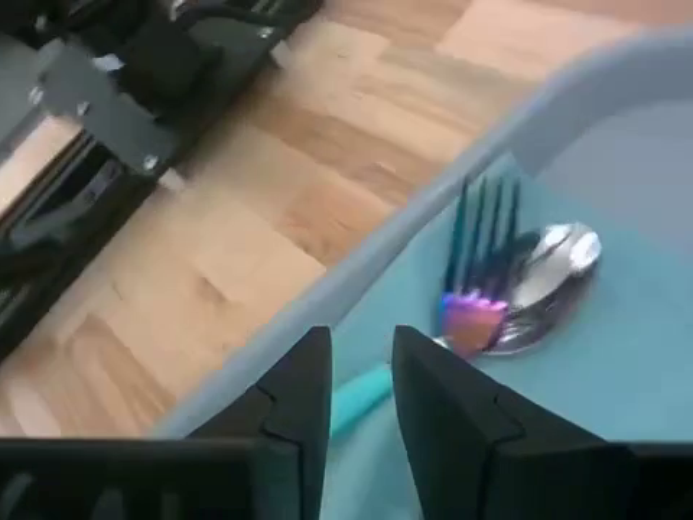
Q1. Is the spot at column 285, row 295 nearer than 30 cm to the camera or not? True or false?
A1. true

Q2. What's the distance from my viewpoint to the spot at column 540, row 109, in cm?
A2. 20.3 cm

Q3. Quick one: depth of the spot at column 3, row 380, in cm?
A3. 27.4 cm

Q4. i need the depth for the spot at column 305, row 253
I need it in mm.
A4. 236 mm

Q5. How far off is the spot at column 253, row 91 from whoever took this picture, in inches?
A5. 12.1 in

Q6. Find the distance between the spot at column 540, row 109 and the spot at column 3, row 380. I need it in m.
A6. 0.332 m

